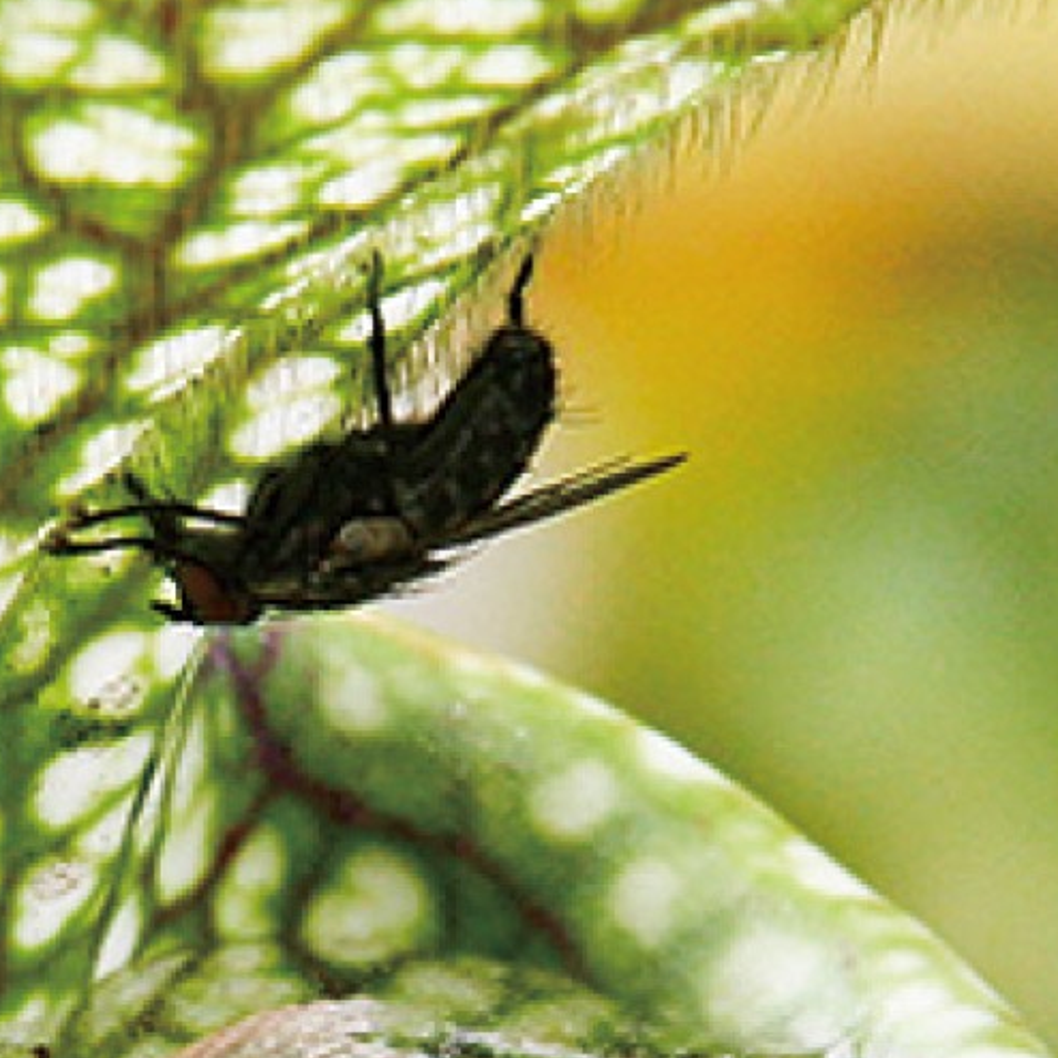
Estimate the actual length of the black fly at column 367, row 495. Reply in plain English.

Around 1.1 cm, longest side.

How much is the width of the black fly at column 367, row 495? Reply in plain English.

The black fly at column 367, row 495: about 0.5 cm.

